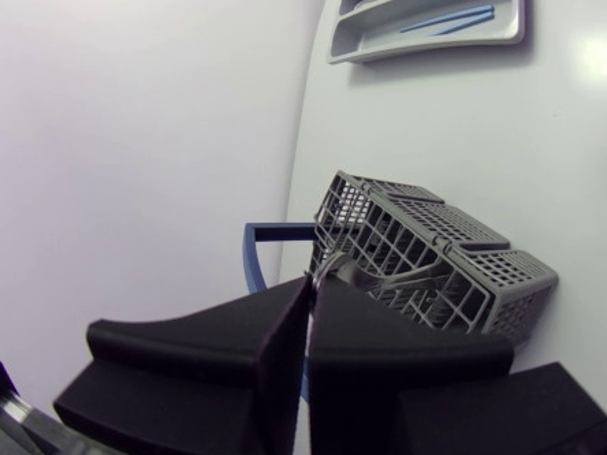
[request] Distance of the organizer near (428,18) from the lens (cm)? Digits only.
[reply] 32.8
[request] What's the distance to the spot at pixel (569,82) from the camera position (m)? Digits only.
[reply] 0.174
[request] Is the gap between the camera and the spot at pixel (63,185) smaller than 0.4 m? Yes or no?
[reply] no
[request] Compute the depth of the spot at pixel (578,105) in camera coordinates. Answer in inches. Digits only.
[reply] 6.7
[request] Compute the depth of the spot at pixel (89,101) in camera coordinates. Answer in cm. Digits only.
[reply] 53.9
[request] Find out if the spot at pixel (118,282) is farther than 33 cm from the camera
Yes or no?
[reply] yes
